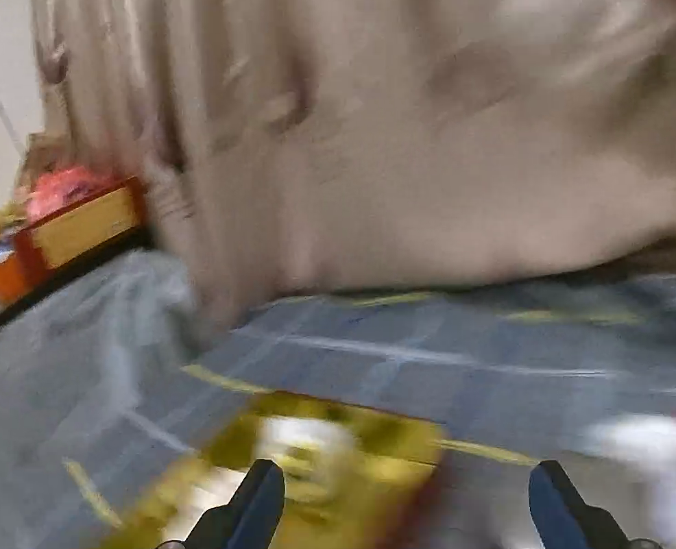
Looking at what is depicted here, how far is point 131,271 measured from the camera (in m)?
0.912

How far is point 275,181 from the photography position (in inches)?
27.04

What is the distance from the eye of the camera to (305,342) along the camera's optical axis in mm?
525

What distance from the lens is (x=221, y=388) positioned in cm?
47.3

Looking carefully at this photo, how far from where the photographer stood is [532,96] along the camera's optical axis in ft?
1.303

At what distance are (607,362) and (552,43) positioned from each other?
0.332 meters

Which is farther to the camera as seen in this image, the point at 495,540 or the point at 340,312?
the point at 340,312

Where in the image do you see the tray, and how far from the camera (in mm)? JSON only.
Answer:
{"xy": [340, 548], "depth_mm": 183}

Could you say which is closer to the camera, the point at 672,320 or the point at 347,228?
the point at 672,320

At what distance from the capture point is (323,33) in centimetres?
45.3

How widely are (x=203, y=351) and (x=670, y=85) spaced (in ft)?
2.196

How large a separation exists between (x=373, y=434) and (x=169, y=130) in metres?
0.638

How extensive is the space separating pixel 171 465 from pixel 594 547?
38.7 centimetres

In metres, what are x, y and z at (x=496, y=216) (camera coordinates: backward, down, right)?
(-0.434, -0.068, 0.168)

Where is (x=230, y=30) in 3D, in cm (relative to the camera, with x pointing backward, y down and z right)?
(-58.8, -39.9, -18.5)

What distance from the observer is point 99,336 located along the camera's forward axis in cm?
84.1

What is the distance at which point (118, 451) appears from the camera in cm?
39.7

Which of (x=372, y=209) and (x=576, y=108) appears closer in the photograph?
(x=576, y=108)
